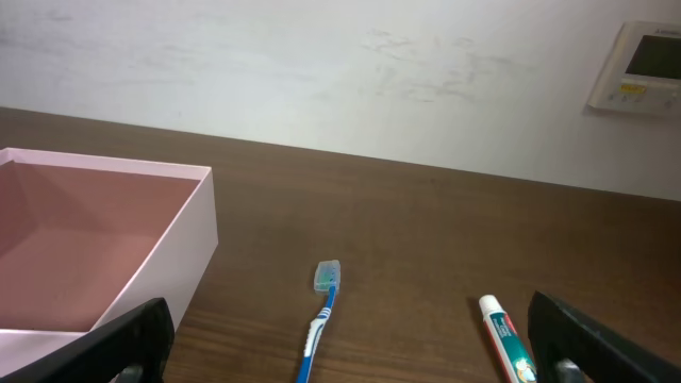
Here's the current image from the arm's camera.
- Depth of pixel <397, 260> from the viewer?
- 38.7 cm
- I want to know how far pixel <82, 202> is from the camera.
- 35.4 cm
- Pick the nearer of pixel <30, 155> and pixel <496, 26>.
- Pixel <30, 155>
- Where along the depth axis is pixel <73, 220>, counting from the camera?
- 36.7 cm
- Order pixel <331, 132> and pixel <507, 301> by distance to the camera: which is closest?
- Pixel <507, 301>
- How far are pixel <397, 260> and pixel <507, 301> from each other?
- 11.7 cm
